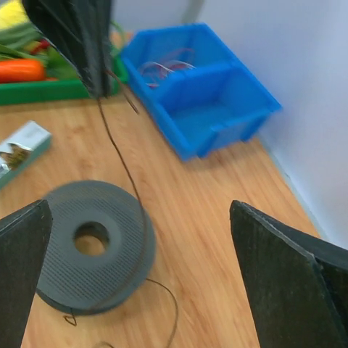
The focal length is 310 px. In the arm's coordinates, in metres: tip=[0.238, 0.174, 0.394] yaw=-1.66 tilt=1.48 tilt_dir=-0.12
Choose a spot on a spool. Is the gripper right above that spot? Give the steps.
Spool: pixel (93, 239)
Where the gripper would land: (70, 327)
Error right in the image: about 0.021 m
Error up in the image: about 0.136 m
Image right, in the arm's axes = (cos(yaw), sin(yaw)) = (cos(-1.66), sin(-1.66)) = (-0.089, -0.996)
Image up, in the arm's axes = (-sin(yaw), cos(yaw)) = (0.996, -0.089)
Move = error right * image right + error up * image up = 0.021 * (-0.089, -0.996) + 0.136 * (0.996, -0.089) = (0.134, -0.033) m
Target = tip + move = (0.238, 0.174) + (0.134, -0.033) = (0.372, 0.141) m
Distance to move = sqrt(0.134^2 + (-0.033)^2) = 0.138 m
Lined up (within 0.02 m)? 0.138 >= 0.02, so no
